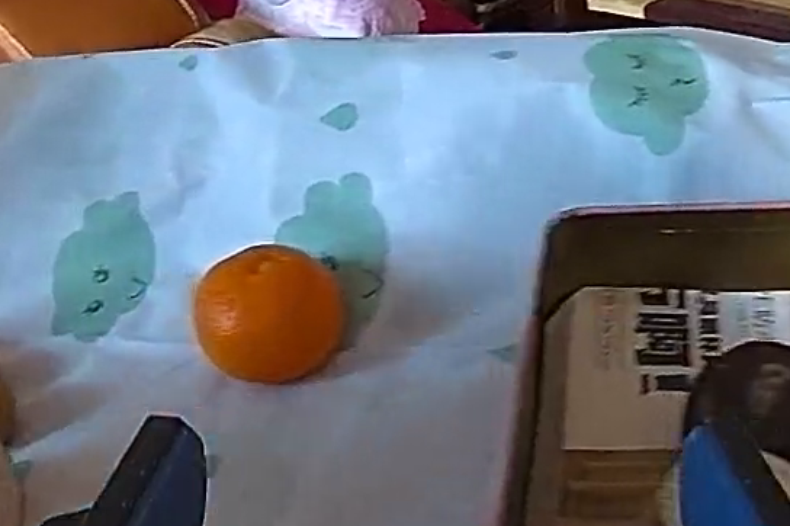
how wide the bigger orange at (269, 311) is? Answer in a sentence.
The bigger orange at (269, 311) is approximately 1.8 inches in width.

